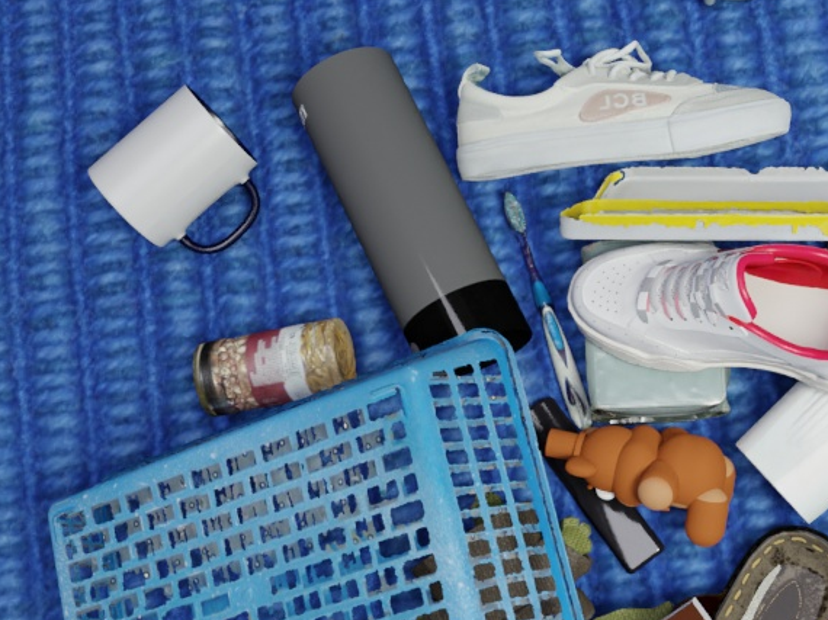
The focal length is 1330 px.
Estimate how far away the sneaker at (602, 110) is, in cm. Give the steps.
Edges: (457, 142), (789, 104)
True span across the view ≈ 23.9 cm
Apparent span = √((789 − 457)² + (142 − 104)²) = 334 px
Depth = focal length × true span ÷ apparent span = 1330 × 23.9 ÷ 334 = 95.2 cm
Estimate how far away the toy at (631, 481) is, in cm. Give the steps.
Edges: (549, 429), (726, 526)
True span across the view ≈ 13.6 cm
Apparent span = √((726 − 549)² + (526 − 429)²) = 202 px
Depth = focal length × true span ÷ apparent span = 1330 × 13.6 ÷ 202 = 89.5 cm
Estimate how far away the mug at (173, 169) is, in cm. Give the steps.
Edges: (134, 127), (235, 241)
True span across the view ≈ 11.5 cm
Apparent span = √((235 − 134)² + (241 − 127)²) = 152 px
Depth = focal length × true span ÷ apparent span = 1330 × 11.5 ÷ 152 = 100.6 cm
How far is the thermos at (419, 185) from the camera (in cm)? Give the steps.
Edges: (361, 48), (515, 348)
True span across the view ≈ 24.4 cm
Apparent span = √((515 − 361)² + (348 − 48)²) = 337 px
Depth = focal length × true span ÷ apparent span = 1330 × 24.4 ÷ 337 = 96.3 cm
